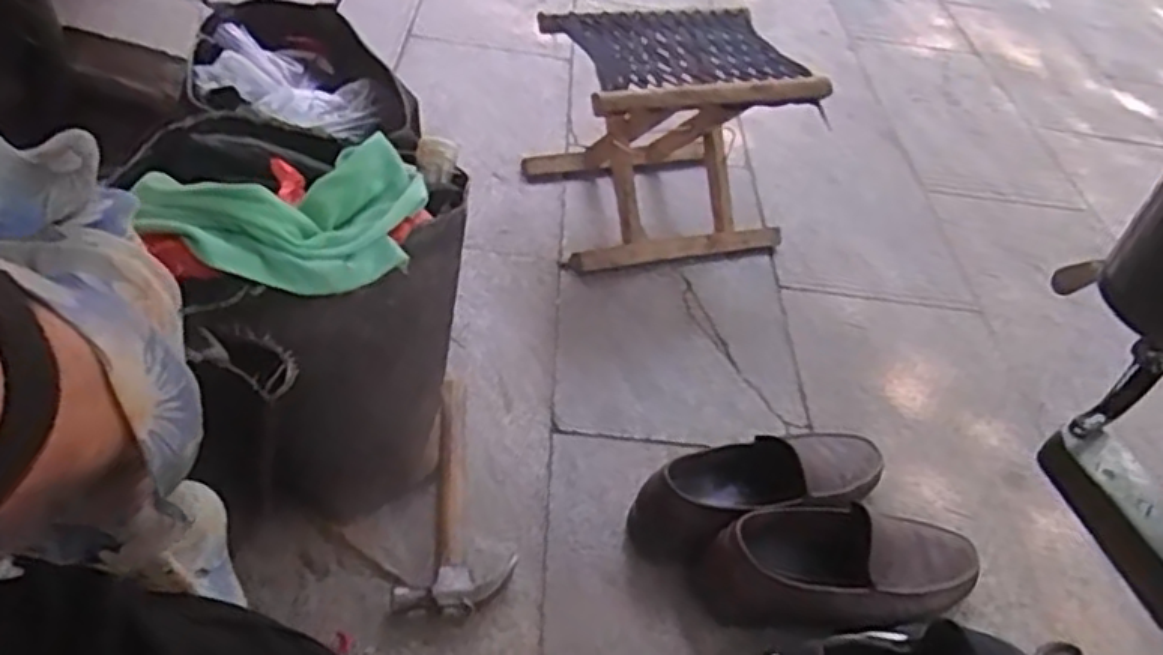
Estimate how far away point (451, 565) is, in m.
0.825
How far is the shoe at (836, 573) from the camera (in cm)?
79.8
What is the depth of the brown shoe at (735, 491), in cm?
86.4
